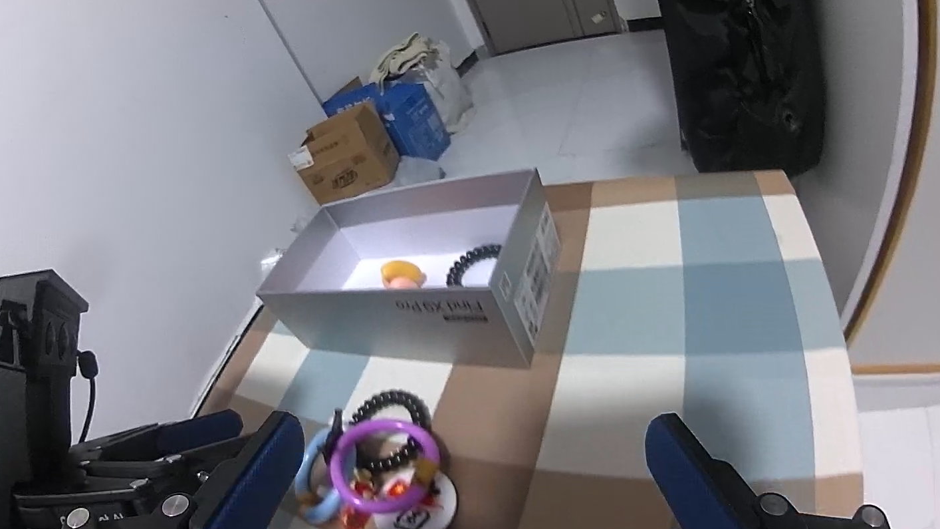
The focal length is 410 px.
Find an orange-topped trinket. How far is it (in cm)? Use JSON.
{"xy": [400, 273], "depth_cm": 28.0}
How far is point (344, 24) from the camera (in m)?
1.306
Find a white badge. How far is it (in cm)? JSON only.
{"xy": [418, 520], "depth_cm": 16.4}
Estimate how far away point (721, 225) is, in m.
0.224
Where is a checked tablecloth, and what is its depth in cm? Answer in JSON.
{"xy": [665, 367], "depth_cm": 18.1}
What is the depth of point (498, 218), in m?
0.265
